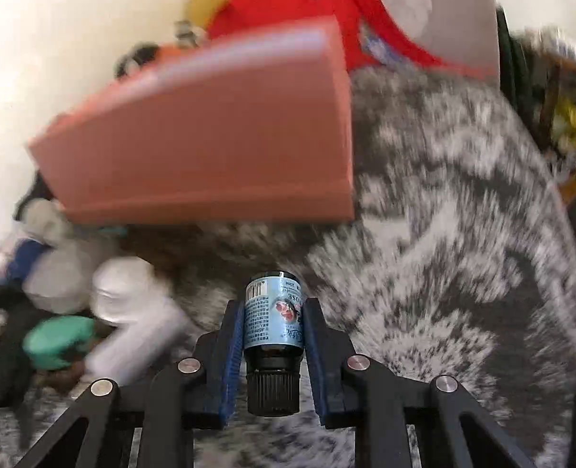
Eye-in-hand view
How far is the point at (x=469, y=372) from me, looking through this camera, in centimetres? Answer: Roughly 12.3 centimetres.
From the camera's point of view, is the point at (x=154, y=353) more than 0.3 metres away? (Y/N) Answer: N.
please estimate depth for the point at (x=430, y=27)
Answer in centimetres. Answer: Roughly 53.5 centimetres.
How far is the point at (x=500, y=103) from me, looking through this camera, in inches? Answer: Roughly 14.2 inches.
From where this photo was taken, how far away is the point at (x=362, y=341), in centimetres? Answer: Roughly 15.4 centimetres.
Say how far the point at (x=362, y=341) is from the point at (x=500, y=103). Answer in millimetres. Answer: Roughly 471 millimetres.
